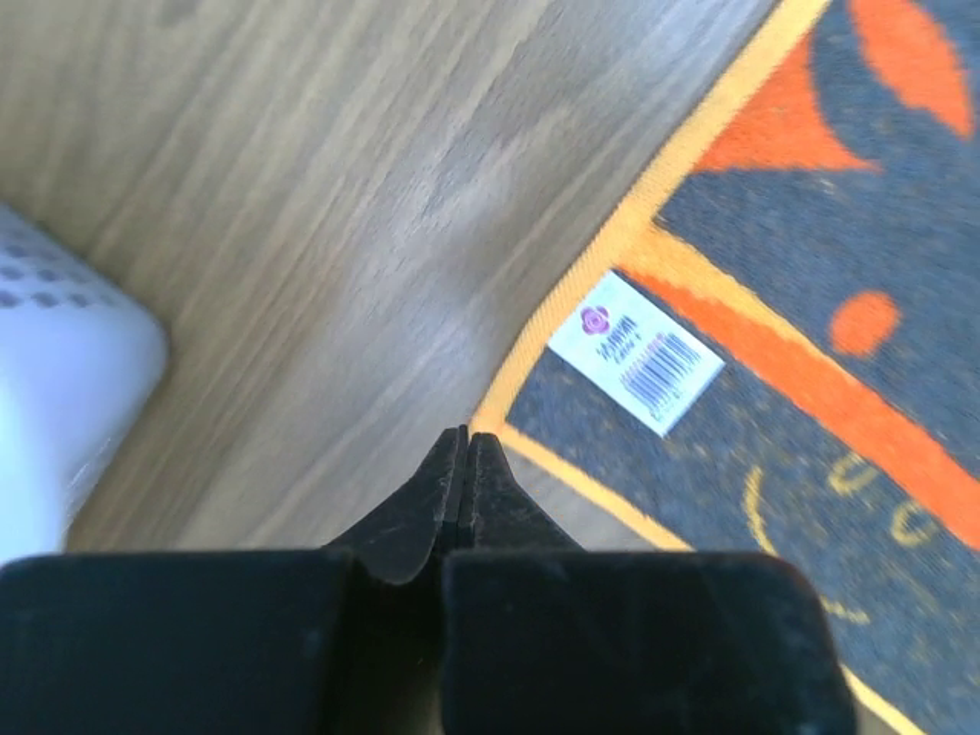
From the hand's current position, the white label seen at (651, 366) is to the right.
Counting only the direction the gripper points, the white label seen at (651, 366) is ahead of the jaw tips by 4cm.
